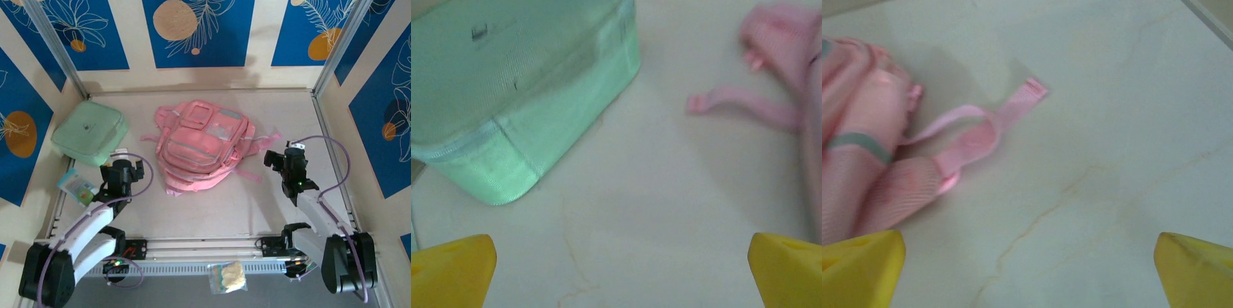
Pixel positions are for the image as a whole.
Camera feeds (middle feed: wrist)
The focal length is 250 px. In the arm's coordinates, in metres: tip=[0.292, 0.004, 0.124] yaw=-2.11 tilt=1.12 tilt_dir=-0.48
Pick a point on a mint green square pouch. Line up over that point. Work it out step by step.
Mint green square pouch: pixel (520, 83)
Going straight down, the gripper lands at: (640, 291)
Gap right in the image ~ -0.078 m
Gap up in the image ~ 0.129 m
Image right, in the arm's axes = (cos(yaw), sin(yaw)) = (cos(-2.11), sin(-2.11)) = (-0.513, -0.858)
Image up, in the arm's axes = (-sin(yaw), cos(yaw)) = (0.858, -0.513)
Move = gap right * image right + gap up * image up = -0.078 * (-0.513, -0.858) + 0.129 * (0.858, -0.513) = (0.151, 0.001) m
Goal = tip + move = (0.292, 0.004) + (0.151, 0.001) = (0.443, 0.005) m
Distance to move = sqrt(0.151**2 + 0.001**2) = 0.151 m
Lined up already (within 0.02 m)? 0.151 >= 0.02, so no
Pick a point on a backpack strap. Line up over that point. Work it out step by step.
Backpack strap: pixel (747, 99)
Going straight down, the gripper lands at: (640, 291)
Gap right in the image ~ 0.114 m
Gap up in the image ~ 0.160 m
Image right, in the arm's axes = (cos(yaw), sin(yaw)) = (cos(-2.11), sin(-2.11)) = (-0.513, -0.858)
Image up, in the arm's axes = (-sin(yaw), cos(yaw)) = (0.858, -0.513)
Move = gap right * image right + gap up * image up = 0.114 * (-0.513, -0.858) + 0.160 * (0.858, -0.513) = (0.079, -0.180) m
Goal = tip + move = (0.292, 0.004) + (0.079, -0.180) = (0.371, -0.176) m
Distance to move = sqrt(0.079**2 + (-0.180)**2) = 0.197 m
Lined up already (within 0.02 m)? 0.197 >= 0.02, so no
